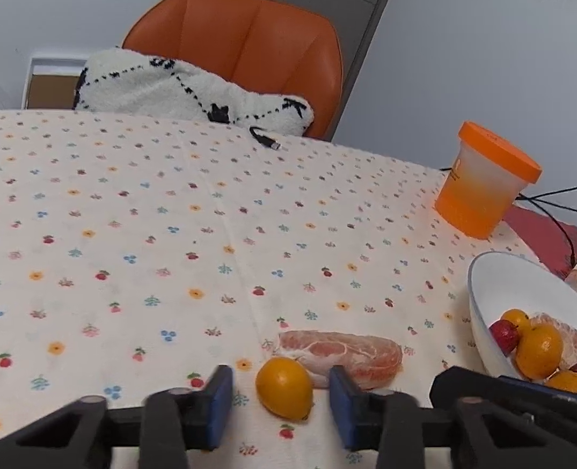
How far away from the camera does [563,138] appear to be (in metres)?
0.84

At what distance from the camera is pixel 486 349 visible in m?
0.20

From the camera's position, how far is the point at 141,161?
1.032 ft

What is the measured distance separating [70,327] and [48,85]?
4.796 ft

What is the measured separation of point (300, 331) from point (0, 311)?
153 mm

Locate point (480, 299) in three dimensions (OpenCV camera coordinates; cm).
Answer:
(13.7, 4.3, 25.9)

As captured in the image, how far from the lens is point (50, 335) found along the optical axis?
0.514ft

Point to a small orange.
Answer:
(285, 387)

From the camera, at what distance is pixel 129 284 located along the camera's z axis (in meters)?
0.20

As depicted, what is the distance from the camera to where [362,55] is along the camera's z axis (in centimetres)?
167.4

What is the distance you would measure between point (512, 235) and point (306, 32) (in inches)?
23.94

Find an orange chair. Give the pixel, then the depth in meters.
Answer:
(244, 40), 0.820 meters

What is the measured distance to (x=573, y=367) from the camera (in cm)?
23.0

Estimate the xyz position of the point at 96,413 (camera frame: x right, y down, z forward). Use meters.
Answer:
(-0.047, 0.042, 0.081)

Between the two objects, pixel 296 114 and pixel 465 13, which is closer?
pixel 296 114

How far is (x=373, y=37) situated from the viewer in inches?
63.65

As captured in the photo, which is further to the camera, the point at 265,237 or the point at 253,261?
the point at 265,237

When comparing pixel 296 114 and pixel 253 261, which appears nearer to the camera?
pixel 253 261

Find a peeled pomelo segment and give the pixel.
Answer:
[341,358]

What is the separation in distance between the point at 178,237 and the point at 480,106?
116.1cm

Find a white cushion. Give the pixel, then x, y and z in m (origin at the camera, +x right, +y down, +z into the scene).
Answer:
[190,94], at (-0.184, -0.272, 0.717)
